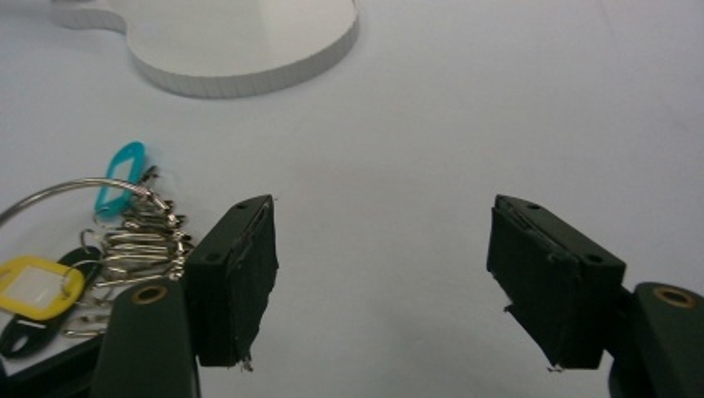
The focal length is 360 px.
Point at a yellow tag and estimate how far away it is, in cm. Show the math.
Position in the image: (40, 284)
Endpoints: (29, 317), (47, 260)
Apparent span = √((47 − 29)² + (317 − 260)²) = 60 px
True span ≈ 2.4 cm
Depth = focal length × true span ÷ apparent span = 360 × 2.4 ÷ 60 = 14.4 cm
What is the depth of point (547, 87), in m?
0.23
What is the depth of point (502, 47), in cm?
25.5
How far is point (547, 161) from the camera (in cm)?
19.0
